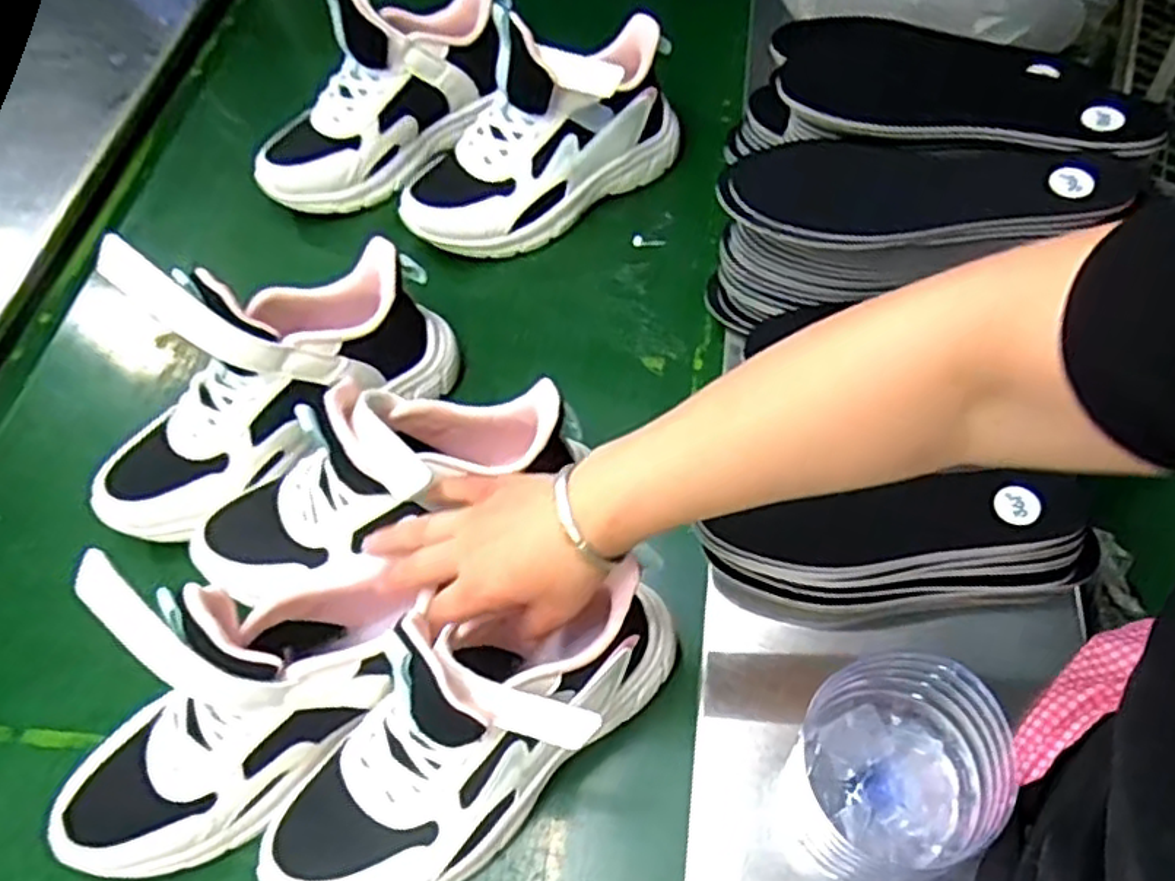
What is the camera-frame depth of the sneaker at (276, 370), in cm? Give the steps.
Edges: (99, 521), (393, 243)
Actual size across the view ≈ 26.7 cm
Size in pixels = √((393 - 99)² + (521 - 243)²) = 405 px
Focal length ≈ 810 px
Depth = focal length · actual size / size in pixels = 810 · 26.7 / 405 = 53.4 cm
